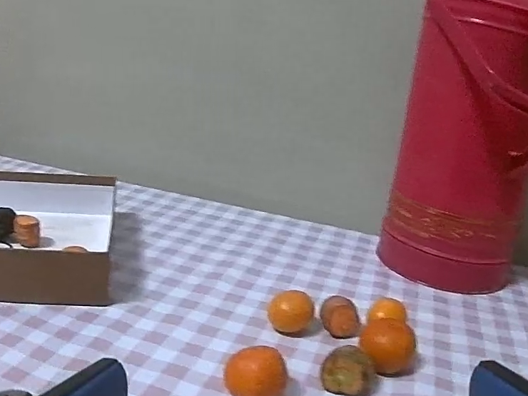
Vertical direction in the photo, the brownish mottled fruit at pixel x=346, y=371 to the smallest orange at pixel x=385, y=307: up.
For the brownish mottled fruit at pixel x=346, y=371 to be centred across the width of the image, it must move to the left.
